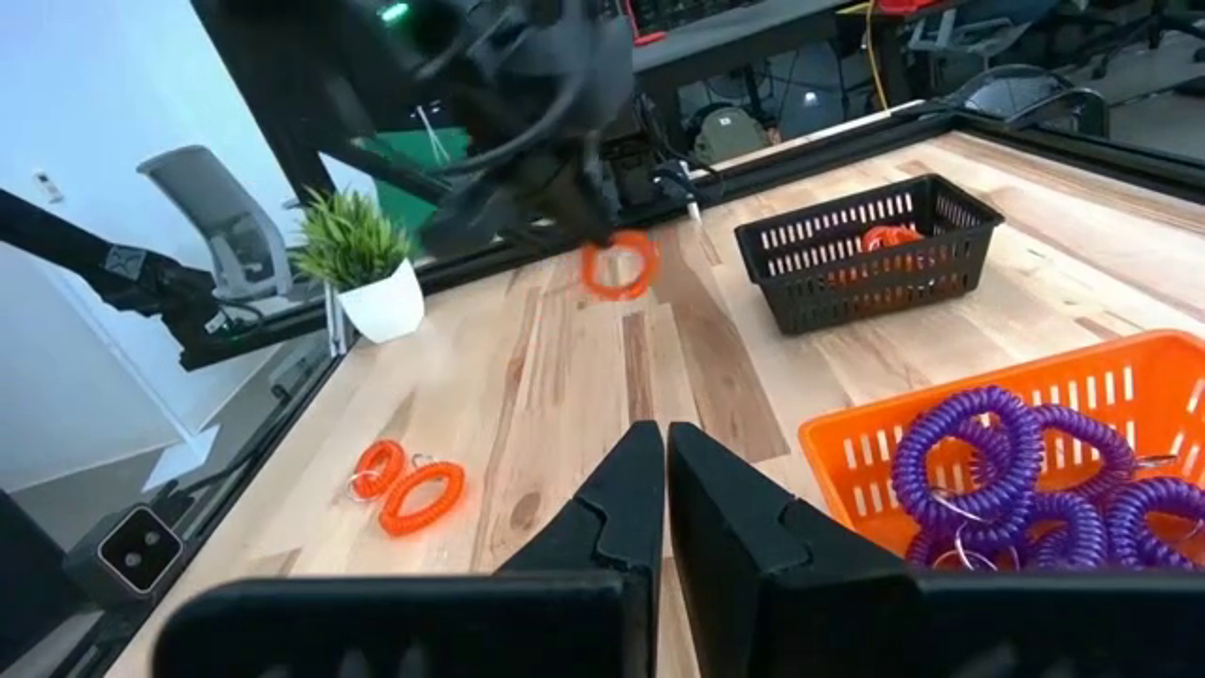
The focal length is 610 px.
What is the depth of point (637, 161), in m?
0.711
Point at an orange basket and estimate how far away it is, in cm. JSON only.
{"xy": [1132, 379], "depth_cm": 24.3}
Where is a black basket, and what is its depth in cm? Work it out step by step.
Pixel: (831, 283)
Endpoints: (758, 283), (1002, 219)
Span in pixels = √((1002 − 758)² + (283 − 219)²) = 252 px
Real span ≈ 14.9 cm
Distance = focal length × real span ÷ span in pixels = 610 × 14.9 ÷ 252 = 36.1 cm
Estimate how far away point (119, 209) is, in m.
2.785
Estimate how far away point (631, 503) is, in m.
0.072
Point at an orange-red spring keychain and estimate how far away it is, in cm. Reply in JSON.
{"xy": [633, 242], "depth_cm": 69.4}
